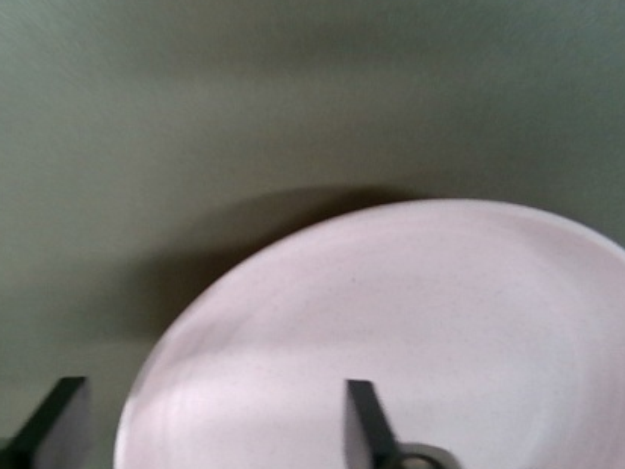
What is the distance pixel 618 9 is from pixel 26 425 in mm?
203

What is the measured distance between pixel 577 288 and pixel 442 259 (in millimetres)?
48

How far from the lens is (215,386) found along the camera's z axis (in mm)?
211

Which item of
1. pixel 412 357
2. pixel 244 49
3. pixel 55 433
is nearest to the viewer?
pixel 55 433

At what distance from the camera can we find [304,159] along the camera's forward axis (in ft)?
0.623

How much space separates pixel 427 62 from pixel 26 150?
0.421 ft

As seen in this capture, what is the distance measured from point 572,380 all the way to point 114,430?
6.86 inches

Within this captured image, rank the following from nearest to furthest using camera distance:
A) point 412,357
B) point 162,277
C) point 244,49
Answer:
point 244,49 → point 162,277 → point 412,357

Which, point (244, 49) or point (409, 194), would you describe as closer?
point (244, 49)

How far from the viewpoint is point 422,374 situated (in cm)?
22.4

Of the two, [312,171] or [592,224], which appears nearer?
[312,171]

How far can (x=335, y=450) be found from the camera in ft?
0.761

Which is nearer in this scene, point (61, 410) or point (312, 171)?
point (61, 410)

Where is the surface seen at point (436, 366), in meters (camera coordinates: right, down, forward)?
(0.045, 0.048, 0.224)

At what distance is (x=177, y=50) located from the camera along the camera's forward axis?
170 mm

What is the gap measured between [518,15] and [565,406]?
0.486 ft

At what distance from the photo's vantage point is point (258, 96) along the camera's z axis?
0.179 metres

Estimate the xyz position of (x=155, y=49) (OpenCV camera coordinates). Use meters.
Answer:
(-0.047, -0.056, 0.169)

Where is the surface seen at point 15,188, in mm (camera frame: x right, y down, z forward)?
(-95, -15, 178)

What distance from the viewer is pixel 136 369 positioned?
0.210 metres

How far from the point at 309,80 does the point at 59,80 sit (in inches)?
3.00

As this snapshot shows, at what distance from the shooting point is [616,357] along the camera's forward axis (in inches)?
8.91

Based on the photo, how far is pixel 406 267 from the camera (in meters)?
0.205
